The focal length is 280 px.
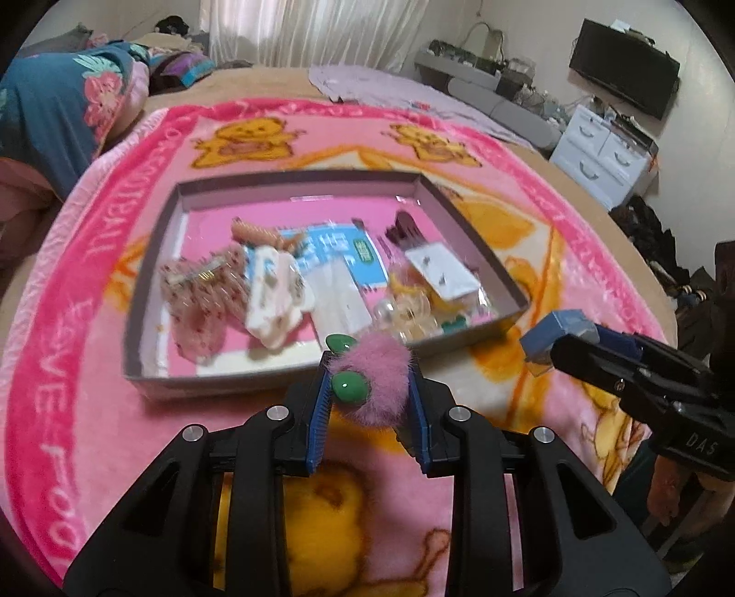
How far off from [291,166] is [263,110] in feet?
0.956

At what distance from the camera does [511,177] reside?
1.712ft

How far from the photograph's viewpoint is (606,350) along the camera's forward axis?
0.092 m

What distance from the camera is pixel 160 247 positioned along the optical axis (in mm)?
200

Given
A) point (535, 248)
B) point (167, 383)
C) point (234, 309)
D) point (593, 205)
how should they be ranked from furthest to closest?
point (593, 205), point (535, 248), point (234, 309), point (167, 383)

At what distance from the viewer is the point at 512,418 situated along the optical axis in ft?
0.600

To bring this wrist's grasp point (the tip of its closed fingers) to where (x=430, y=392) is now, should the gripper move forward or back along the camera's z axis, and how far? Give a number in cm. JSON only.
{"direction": "back", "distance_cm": 4.0}

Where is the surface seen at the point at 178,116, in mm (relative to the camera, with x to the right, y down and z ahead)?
(-398, -373, 411)

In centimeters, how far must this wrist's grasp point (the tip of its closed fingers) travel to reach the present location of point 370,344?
2.7

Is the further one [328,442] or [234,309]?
[234,309]

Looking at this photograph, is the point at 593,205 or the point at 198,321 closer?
the point at 198,321

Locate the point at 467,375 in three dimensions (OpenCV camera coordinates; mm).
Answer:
(79, 65, 205)

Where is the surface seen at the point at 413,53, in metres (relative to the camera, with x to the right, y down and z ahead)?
(0.481, -2.448, 2.096)

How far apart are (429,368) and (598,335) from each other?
124 mm

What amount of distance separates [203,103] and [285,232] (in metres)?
0.716

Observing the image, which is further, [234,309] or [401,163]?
[401,163]

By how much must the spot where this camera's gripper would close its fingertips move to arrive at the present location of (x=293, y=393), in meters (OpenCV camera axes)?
(-0.025, -0.001, -0.041)

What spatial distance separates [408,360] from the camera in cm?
10.8

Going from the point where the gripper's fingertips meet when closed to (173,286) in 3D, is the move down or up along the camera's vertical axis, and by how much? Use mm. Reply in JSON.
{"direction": "up", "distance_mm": 39}

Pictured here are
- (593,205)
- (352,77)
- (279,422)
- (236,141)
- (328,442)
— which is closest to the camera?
(279,422)

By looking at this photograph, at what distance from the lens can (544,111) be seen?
138.0 centimetres

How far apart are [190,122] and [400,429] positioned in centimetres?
62.3

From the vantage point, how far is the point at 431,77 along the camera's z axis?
217.7 centimetres

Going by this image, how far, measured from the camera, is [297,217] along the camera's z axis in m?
0.289

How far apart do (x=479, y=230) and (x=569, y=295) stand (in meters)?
0.153

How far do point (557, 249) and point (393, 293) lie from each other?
32.4 cm

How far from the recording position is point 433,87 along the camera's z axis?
87.43 inches
